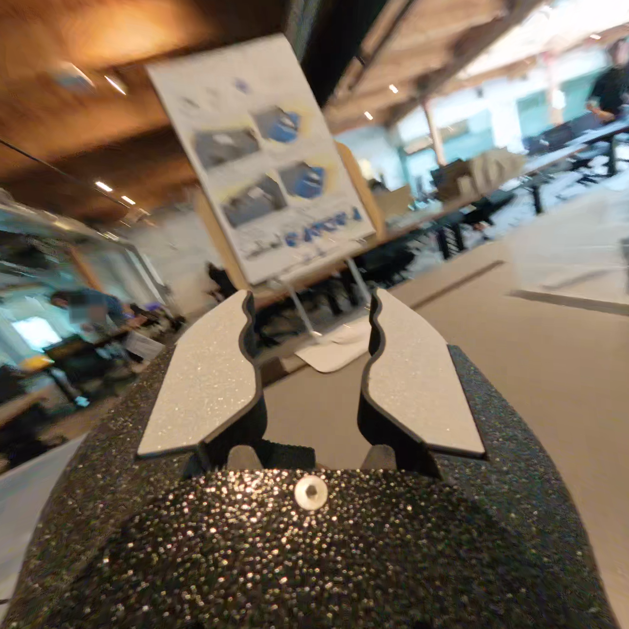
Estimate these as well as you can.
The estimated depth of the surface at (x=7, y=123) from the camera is 3.151 m.
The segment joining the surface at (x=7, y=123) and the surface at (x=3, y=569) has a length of 5.069 m.
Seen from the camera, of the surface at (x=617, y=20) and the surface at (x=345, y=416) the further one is the surface at (x=617, y=20).
